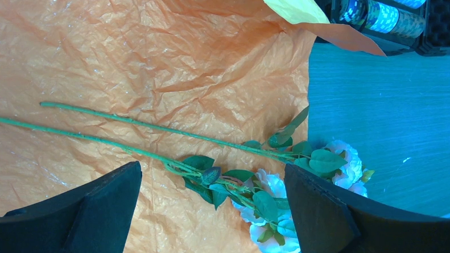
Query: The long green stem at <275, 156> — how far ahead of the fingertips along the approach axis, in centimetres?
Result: 13.3
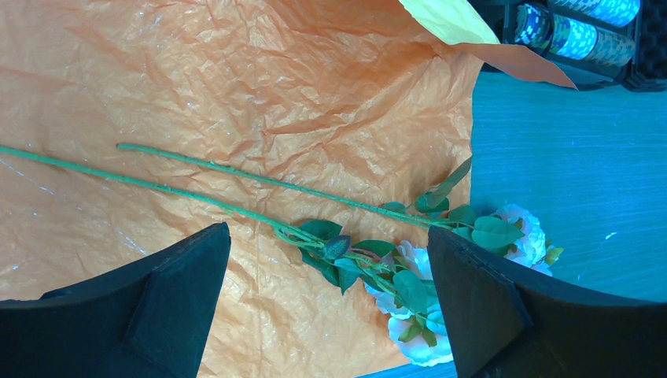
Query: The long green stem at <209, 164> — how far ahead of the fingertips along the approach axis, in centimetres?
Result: 12.6
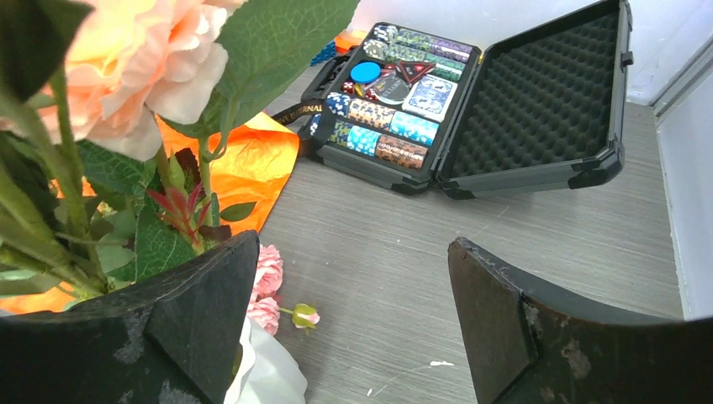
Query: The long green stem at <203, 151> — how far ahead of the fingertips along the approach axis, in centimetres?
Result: 1.6
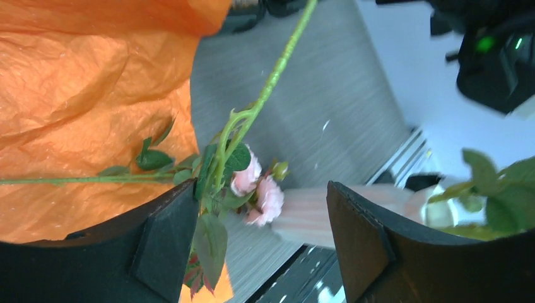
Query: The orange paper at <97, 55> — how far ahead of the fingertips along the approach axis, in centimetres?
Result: 18.5
